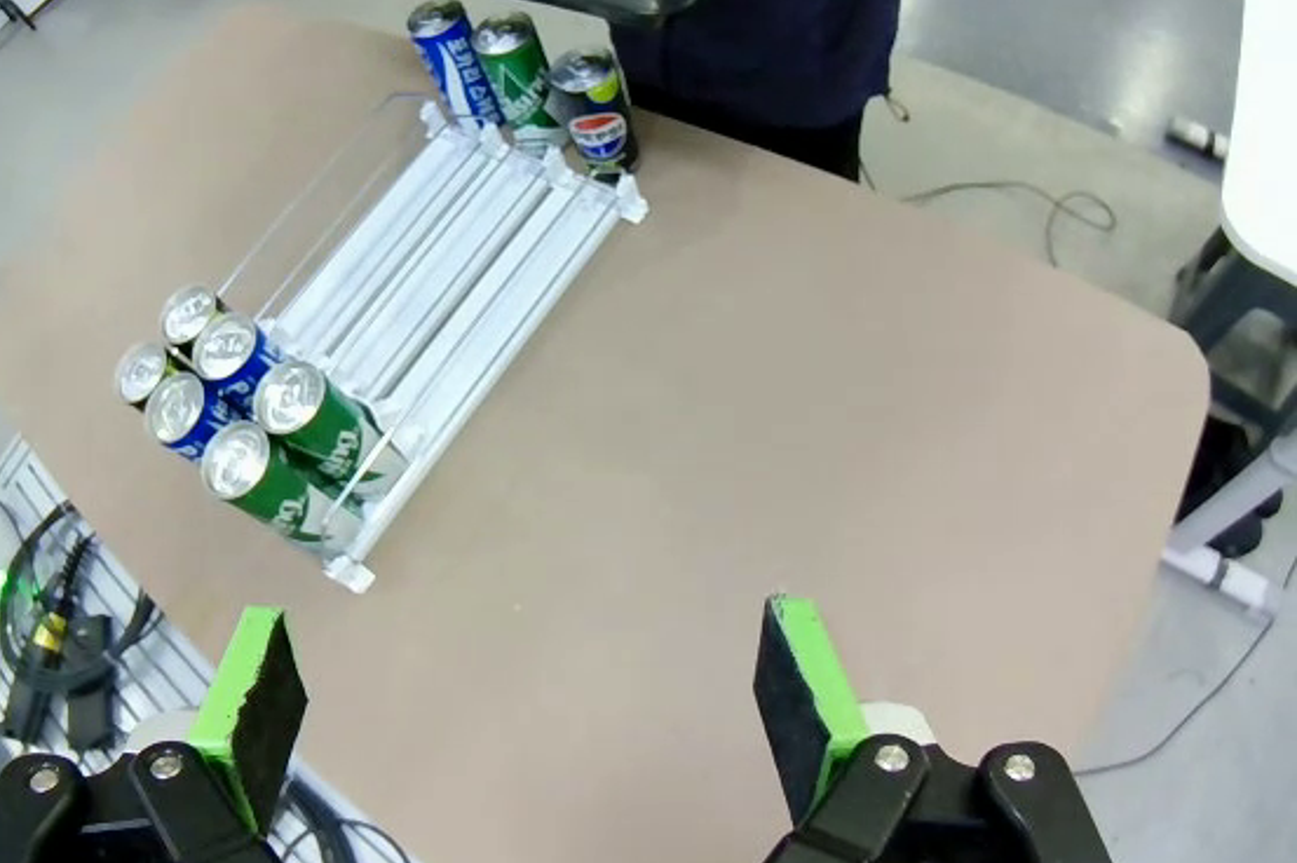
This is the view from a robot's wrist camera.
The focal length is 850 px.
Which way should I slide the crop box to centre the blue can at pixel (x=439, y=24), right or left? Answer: left
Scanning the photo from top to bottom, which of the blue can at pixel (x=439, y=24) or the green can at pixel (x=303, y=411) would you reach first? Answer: the blue can
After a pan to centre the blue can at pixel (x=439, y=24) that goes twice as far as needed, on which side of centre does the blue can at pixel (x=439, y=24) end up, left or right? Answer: right
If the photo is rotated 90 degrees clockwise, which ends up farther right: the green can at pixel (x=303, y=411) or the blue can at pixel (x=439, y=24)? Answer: the blue can
